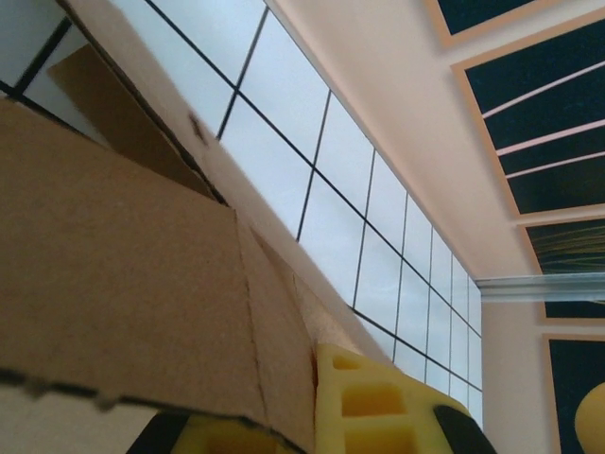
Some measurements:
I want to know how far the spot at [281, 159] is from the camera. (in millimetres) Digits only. 302
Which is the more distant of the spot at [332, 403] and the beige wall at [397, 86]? beige wall at [397, 86]
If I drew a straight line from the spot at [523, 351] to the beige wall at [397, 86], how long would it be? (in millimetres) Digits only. 625
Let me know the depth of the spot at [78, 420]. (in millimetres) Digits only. 163
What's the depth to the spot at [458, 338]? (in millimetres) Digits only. 617
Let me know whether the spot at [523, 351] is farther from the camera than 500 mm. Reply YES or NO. YES
